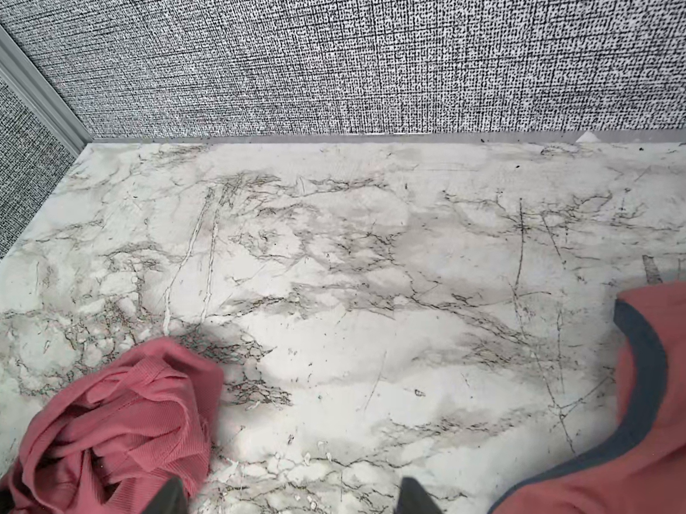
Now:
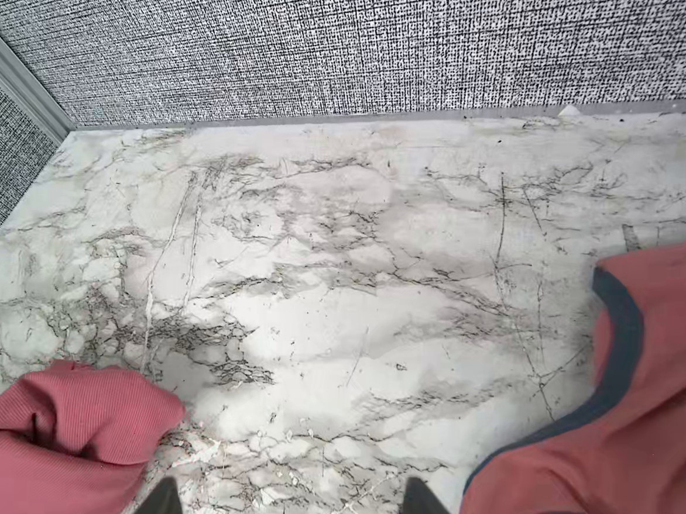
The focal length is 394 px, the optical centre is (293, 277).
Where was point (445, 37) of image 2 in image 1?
[464, 62]
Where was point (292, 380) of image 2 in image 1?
[310, 402]
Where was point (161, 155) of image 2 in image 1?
[178, 170]
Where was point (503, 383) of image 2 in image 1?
[522, 413]
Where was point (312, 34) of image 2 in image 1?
[331, 56]
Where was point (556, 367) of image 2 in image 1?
[577, 398]
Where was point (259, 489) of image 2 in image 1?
[276, 512]
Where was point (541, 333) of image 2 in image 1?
[561, 363]
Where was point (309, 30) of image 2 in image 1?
[328, 52]
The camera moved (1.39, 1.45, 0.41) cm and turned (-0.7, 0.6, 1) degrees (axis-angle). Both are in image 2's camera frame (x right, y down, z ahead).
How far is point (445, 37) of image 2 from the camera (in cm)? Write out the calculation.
In image 1: (464, 62)
Lens distortion: small, but non-square pixels can throw off triangulation
Depth ≈ 42.0 cm
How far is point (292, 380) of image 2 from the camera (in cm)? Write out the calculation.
In image 1: (310, 402)
Lens distortion: small, but non-square pixels can throw off triangulation
Depth ≈ 35.1 cm
